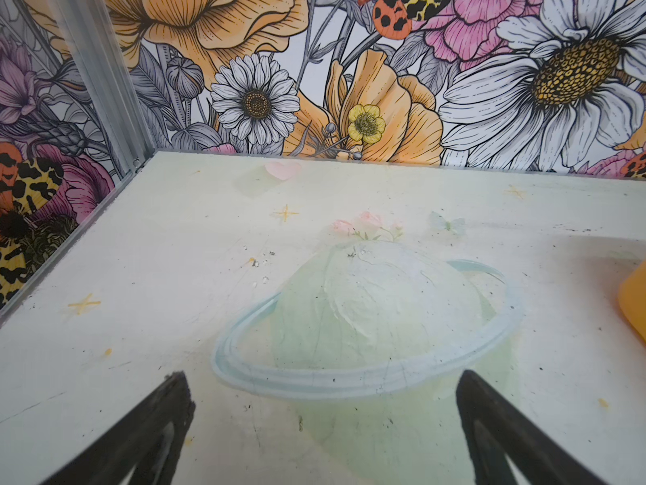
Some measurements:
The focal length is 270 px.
Looking at this photo, what's the depth of the point at x=321, y=272?
(a) 270 mm
(b) 153 mm
(c) 86 mm
Answer: a
Can you measure the point at x=213, y=105 to the point at x=160, y=246?
(a) 117 mm
(b) 229 mm
Answer: b
Find the real distance, not the image one, between the point at x=321, y=272 and the point at x=256, y=441.
(a) 137 mm
(b) 67 mm
(c) 96 mm
Answer: a
